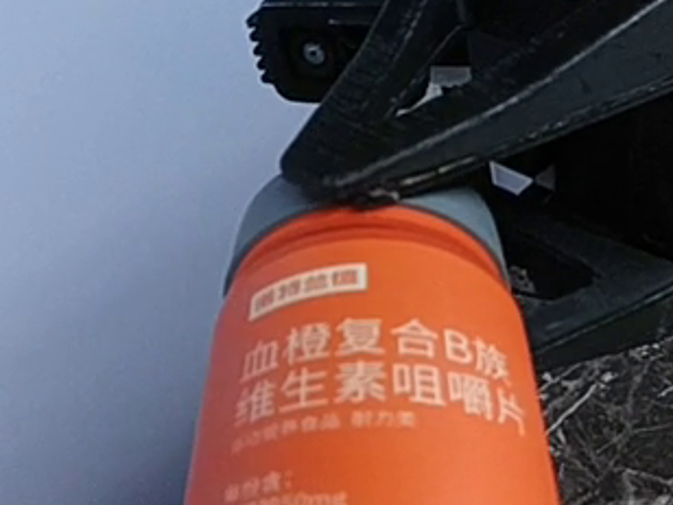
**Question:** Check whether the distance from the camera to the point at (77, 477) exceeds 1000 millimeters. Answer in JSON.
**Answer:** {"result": false}

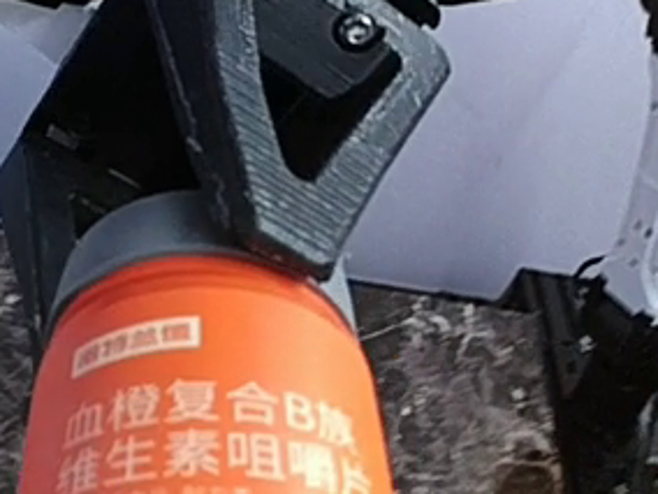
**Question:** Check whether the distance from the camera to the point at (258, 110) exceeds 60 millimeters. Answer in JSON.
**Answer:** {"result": true}

